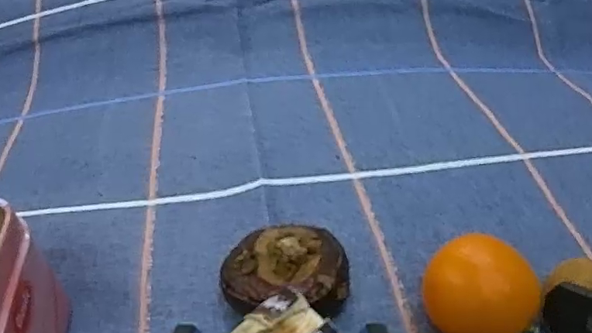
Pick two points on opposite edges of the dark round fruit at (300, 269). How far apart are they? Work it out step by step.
Real size ≈ 4.2 cm
Edges: (220, 268), (349, 271)
Size in pixels = √((349 - 220)² + (271 - 268)²) = 129 px
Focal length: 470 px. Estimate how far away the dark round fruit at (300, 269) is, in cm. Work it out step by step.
Distance = focal length × real size / size in pixels = 470 × 4.2 / 129 = 15.3 cm
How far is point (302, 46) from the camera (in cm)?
28.4
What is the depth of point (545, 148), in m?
0.22
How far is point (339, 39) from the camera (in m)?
0.29
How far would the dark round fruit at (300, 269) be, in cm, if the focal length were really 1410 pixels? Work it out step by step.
Distance = focal length × real size / size in pixels = 1410 × 4.2 / 129 = 45.9 cm
